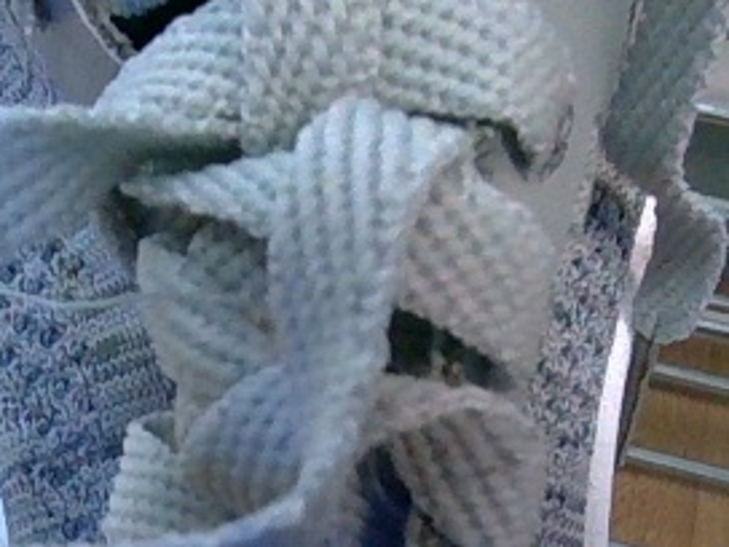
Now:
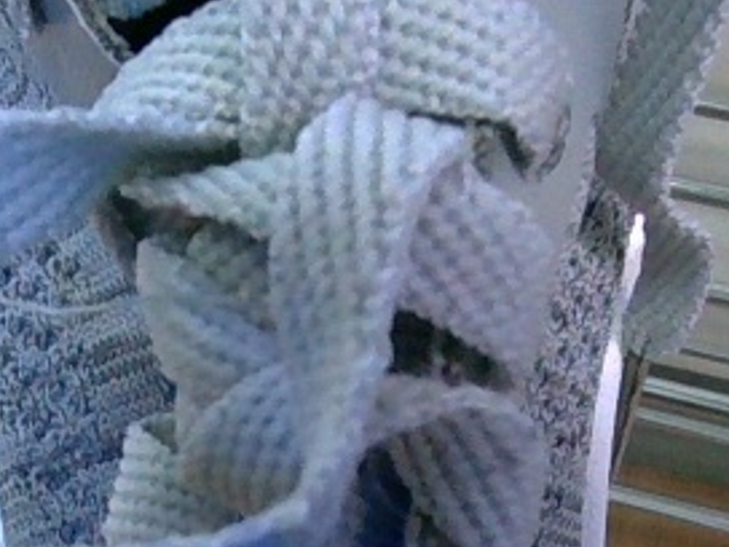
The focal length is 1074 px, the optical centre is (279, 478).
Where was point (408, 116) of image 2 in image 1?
moved
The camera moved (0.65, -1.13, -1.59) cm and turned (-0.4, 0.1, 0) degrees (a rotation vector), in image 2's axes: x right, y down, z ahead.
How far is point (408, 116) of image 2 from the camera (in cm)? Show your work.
Match in image 1: it moved, so can't triangulate
Estimated depth ≈ 6.7 cm
